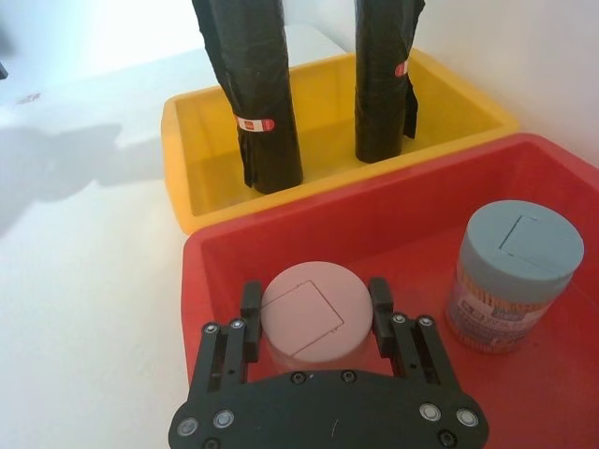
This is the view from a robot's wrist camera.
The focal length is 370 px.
Give the depth of the surface at x=382, y=122 relative to the camera. Round it. Spell it out.
thirty centimetres
What depth does the camera see the pink-lidded jar at x=309, y=323 at? Round it. Spell it out.
sixteen centimetres
Can you estimate how far the surface at x=124, y=269 is from the grey-blue lidded jar at x=515, y=256? Round it. Spell it out.
twenty-seven centimetres
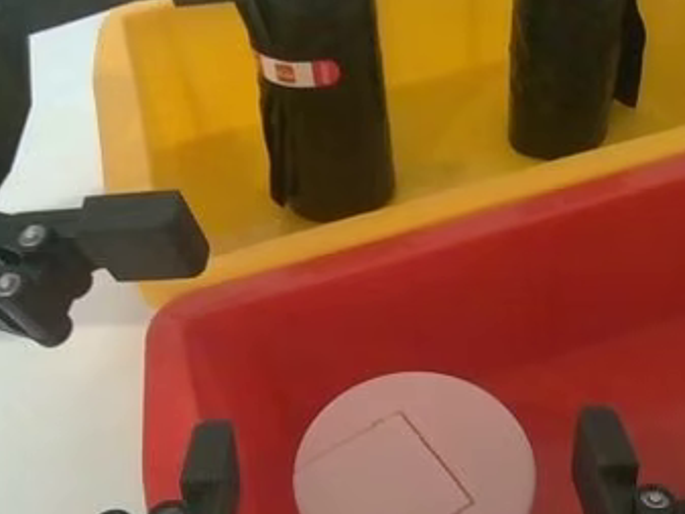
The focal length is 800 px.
Give the depth of the pink-lidded jar at x=415, y=482 relative to the camera. Round it. Spell it out.
sixteen centimetres
What depth does the camera see the surface at x=614, y=311 at? Round it. Spell it out.
twenty-six centimetres
Can you estimate how far the pink-lidded jar at x=415, y=482 is from the surface at x=647, y=218? Round it. Spell it out.
twelve centimetres
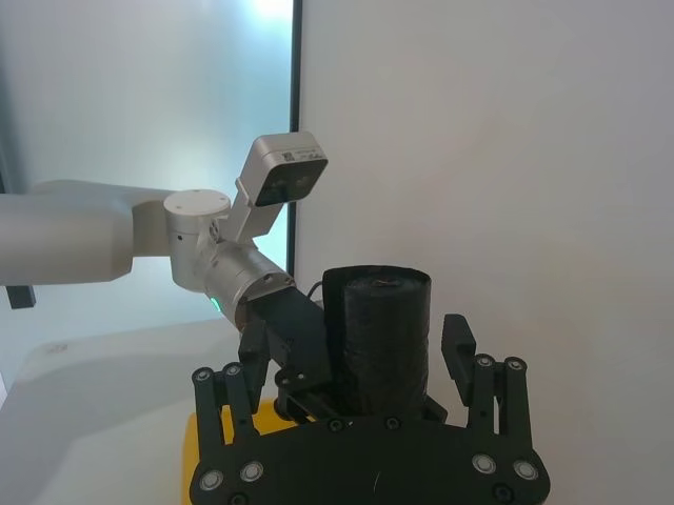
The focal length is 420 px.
Give the depth of the surface at x=654, y=179 relative to the camera. Round it. Spell it out.
twenty-four centimetres
What depth does the camera see the surface at x=441, y=60 at? Round it. Spell it out.
forty-two centimetres
Can you estimate how far the garbage bag at x=377, y=336 is from the surface at x=90, y=330? Round it. Spell it out.
ninety-five centimetres
